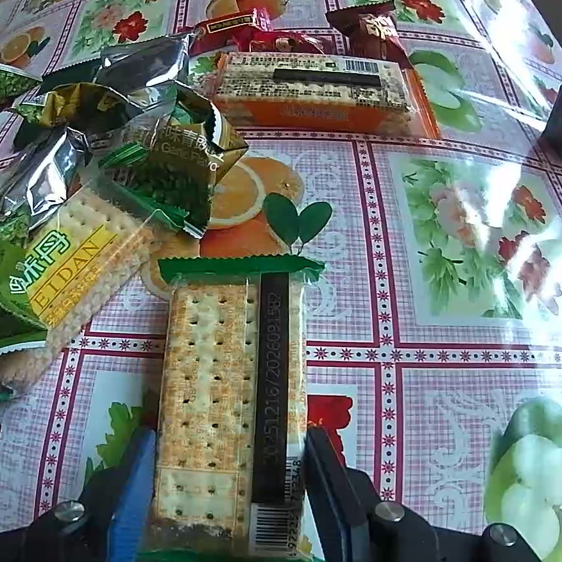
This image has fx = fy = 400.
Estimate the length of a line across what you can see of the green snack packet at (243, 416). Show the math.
Actual span ≈ 4.4 cm
Opposite edges: (158, 416), (306, 416)
Apparent span = 306 - 158 = 148 px
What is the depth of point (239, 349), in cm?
12.3
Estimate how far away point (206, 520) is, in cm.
10.1
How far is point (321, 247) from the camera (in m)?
0.155
